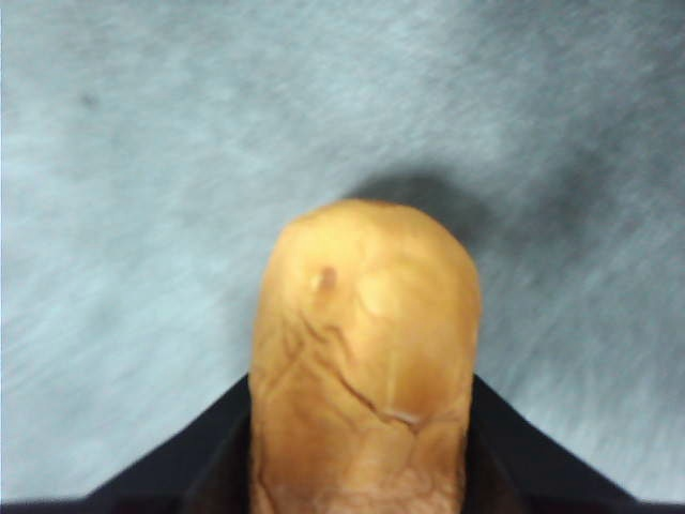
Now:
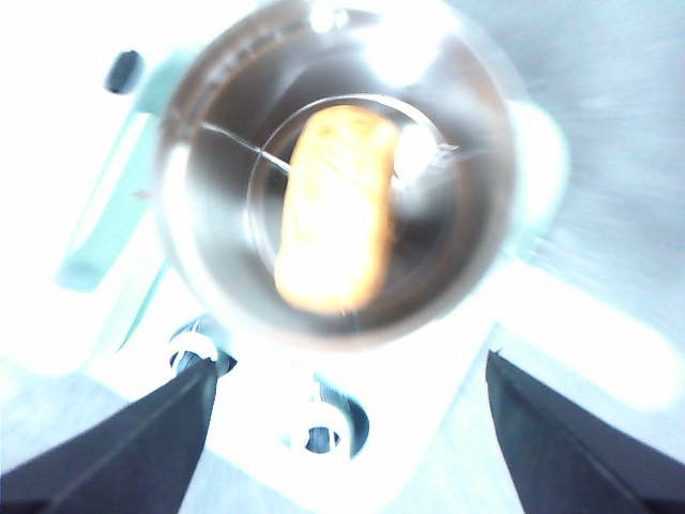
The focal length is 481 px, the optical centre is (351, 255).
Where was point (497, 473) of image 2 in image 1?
out of view
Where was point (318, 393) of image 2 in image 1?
out of view
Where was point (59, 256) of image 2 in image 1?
out of view
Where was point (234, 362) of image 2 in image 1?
out of view
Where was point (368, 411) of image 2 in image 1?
out of view
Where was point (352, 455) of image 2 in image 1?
out of view
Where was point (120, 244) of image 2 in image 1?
out of view
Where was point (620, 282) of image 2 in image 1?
out of view
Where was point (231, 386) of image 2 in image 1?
out of view
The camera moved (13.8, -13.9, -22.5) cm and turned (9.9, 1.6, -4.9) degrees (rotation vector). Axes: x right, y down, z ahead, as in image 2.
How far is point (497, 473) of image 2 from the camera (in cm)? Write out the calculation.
Match in image 1: out of view, so can't triangulate
Depth ≈ 32.1 cm
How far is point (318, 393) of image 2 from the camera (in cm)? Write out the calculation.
Match in image 1: out of view, so can't triangulate
Depth ≈ 27.5 cm
